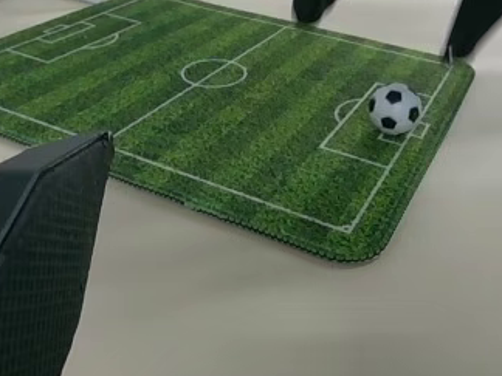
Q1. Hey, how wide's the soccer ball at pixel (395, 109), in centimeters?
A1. approximately 2.4 centimeters

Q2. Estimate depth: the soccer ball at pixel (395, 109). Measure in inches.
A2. approximately 10.5 inches

